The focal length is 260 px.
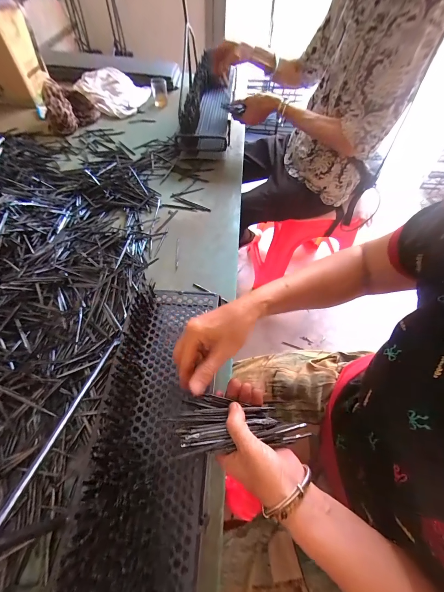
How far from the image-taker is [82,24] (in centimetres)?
141.6

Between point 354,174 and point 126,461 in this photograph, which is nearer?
point 126,461

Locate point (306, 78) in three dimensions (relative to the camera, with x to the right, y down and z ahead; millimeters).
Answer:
(287, -736, 866)

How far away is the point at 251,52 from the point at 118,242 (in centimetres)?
68.3

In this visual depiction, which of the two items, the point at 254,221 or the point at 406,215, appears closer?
the point at 254,221

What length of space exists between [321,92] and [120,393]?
0.878m

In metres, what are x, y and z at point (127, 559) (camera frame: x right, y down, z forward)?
(-0.091, 0.253, 0.246)

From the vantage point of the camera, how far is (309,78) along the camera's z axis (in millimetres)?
886

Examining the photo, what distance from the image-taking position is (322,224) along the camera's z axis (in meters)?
0.928

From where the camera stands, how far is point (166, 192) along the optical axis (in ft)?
2.343

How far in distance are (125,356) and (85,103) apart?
947 mm

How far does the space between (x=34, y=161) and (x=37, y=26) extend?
127.4 centimetres

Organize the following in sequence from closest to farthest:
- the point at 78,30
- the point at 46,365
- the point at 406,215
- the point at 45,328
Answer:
the point at 46,365
the point at 45,328
the point at 78,30
the point at 406,215

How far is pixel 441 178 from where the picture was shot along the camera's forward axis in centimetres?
185.2

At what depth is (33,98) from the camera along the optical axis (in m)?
0.948

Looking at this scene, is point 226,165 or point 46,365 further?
point 226,165

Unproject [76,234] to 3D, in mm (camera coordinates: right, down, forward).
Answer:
(-332, -140, 586)

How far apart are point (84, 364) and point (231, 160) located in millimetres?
708

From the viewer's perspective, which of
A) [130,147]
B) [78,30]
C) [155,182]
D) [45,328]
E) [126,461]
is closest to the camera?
[126,461]

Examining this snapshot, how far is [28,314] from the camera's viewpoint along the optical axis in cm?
47.5

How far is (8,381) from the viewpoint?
401 millimetres

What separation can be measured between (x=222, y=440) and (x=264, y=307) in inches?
6.32

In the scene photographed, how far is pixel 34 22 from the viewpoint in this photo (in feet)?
4.447
